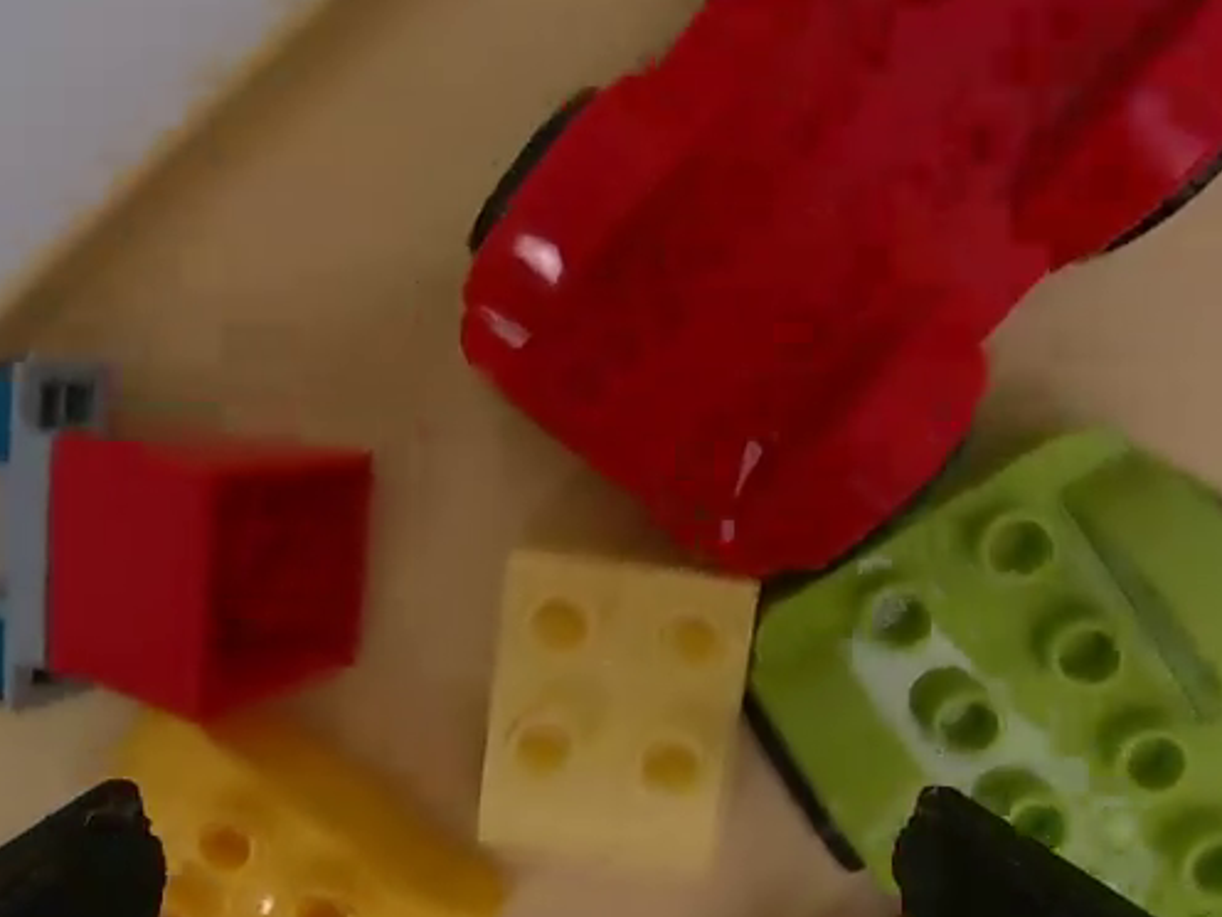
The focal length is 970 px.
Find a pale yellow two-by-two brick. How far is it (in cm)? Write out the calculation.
Pixel: (617, 708)
Opposite edges: (598, 863), (634, 562)
Size in pixels = √((634 − 598)² + (863 − 562)²) = 303 px
Real size ≈ 4.2 cm
Distance from the camera = focal length × real size / size in pixels = 970 × 4.2 / 303 = 13.4 cm
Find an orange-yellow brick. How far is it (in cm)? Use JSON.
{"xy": [309, 886], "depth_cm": 13.4}
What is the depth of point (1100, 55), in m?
0.108
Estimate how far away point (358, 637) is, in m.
0.149
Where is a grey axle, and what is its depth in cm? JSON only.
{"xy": [28, 536], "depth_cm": 13.4}
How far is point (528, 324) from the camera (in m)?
0.120
